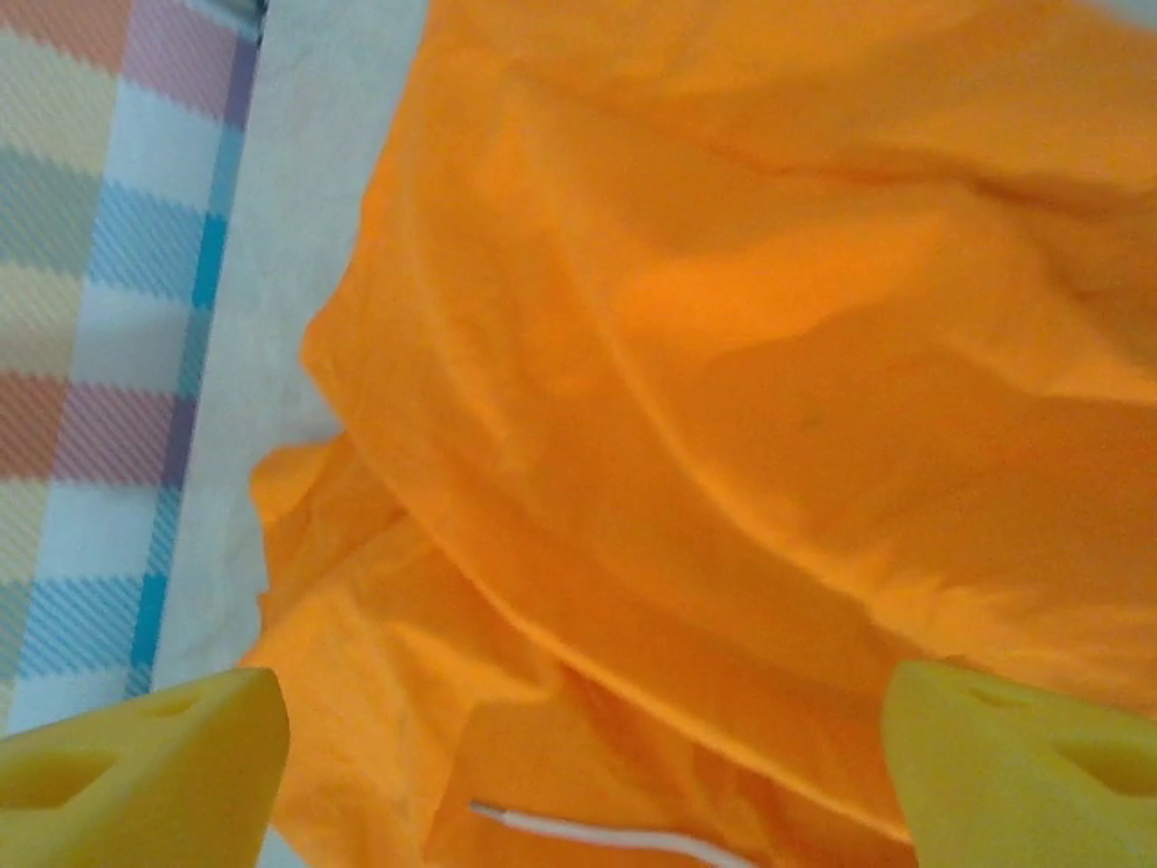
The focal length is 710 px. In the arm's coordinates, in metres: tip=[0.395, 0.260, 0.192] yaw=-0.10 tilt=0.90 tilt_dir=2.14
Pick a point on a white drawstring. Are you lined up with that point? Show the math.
White drawstring: at (628, 839)
Going straight down, the gripper lands at: (887, 634)
Error right in the image ≈ -0.108 m
Error up in the image ≈ -0.081 m
Image right, in the arm's axes = (cos(yaw), sin(yaw)) = (cos(-0.10), sin(-0.10)) = (0.995, -0.100)
Image up, in the arm's axes = (-sin(yaw), cos(yaw)) = (0.100, 0.995)
Move = error right × image right + error up × image up = -0.108 × (0.995, -0.100) + (-0.081) × (0.100, 0.995) = (-0.116, -0.070) m
Target = tip + move = (0.395, 0.260) + (-0.116, -0.070) = (0.279, 0.190) m
Length of the move = √((-0.116)² + (-0.070)²) = 0.135 m
Lined up (within 0.02 m)? 0.135 ≥ 0.02, so no
